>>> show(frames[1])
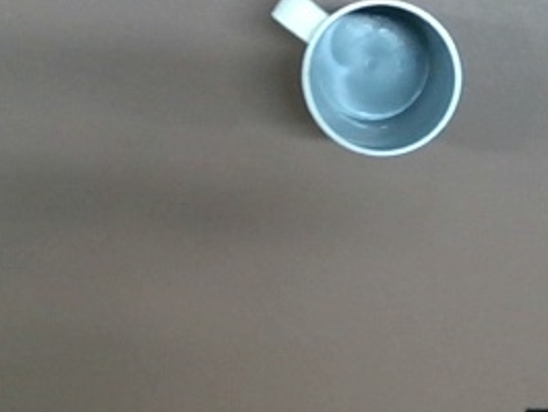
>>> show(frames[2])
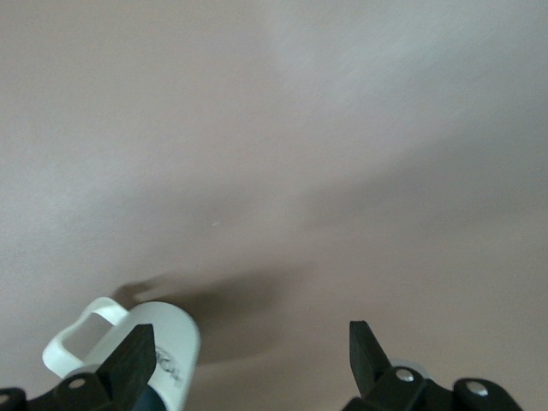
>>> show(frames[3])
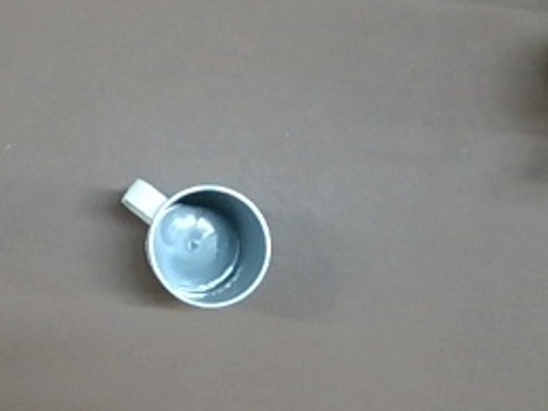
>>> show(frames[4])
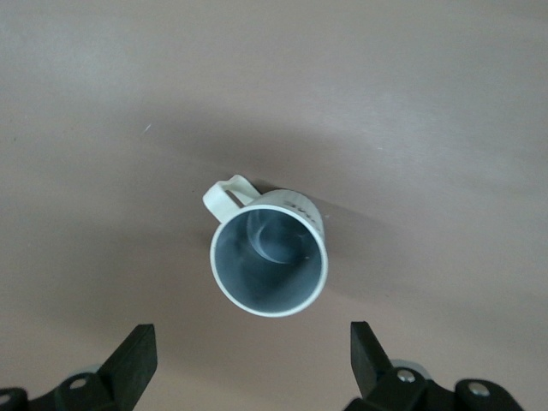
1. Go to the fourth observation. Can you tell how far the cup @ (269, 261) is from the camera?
32.6 centimetres from the camera.
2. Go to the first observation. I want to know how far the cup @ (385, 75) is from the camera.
Maybe 50.1 centimetres.
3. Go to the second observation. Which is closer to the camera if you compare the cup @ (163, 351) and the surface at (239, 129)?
The closer one is the cup @ (163, 351).
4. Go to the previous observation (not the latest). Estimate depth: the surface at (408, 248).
Maybe 67.7 centimetres.
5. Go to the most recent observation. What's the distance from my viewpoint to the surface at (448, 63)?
Around 27.6 centimetres.
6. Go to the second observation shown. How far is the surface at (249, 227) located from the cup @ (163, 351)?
That's roughly 12.1 centimetres.
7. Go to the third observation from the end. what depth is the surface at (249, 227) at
Close to 30.3 centimetres.
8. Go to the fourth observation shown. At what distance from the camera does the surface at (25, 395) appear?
10.5 centimetres from the camera.
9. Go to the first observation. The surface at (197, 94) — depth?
Depth: 51.7 centimetres.
